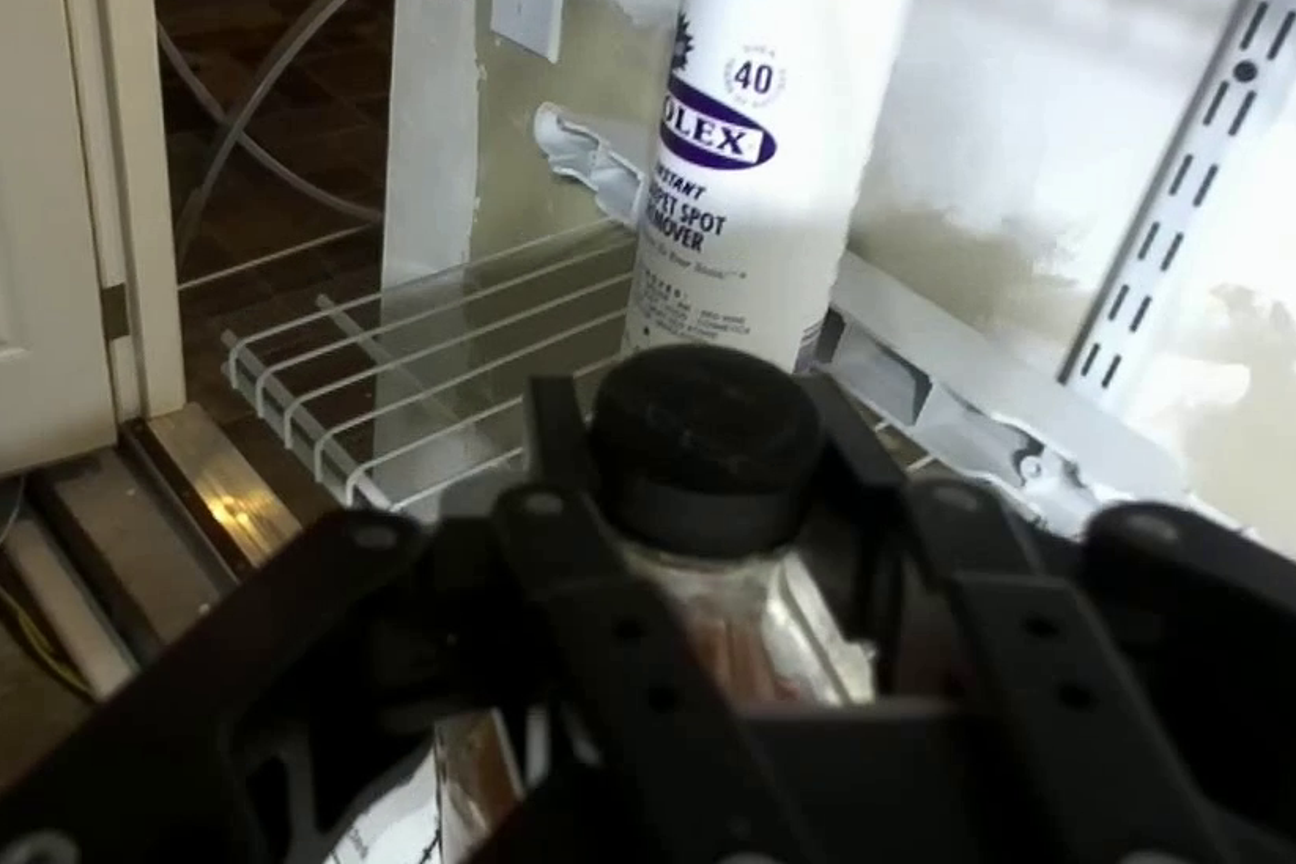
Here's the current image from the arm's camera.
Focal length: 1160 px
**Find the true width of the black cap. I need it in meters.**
roughly 0.028 m

